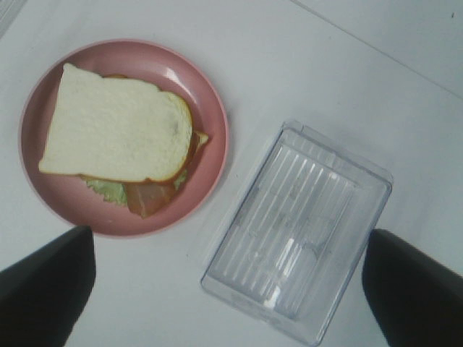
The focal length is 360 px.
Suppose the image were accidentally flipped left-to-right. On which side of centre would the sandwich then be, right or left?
right
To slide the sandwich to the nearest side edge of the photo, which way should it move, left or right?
left
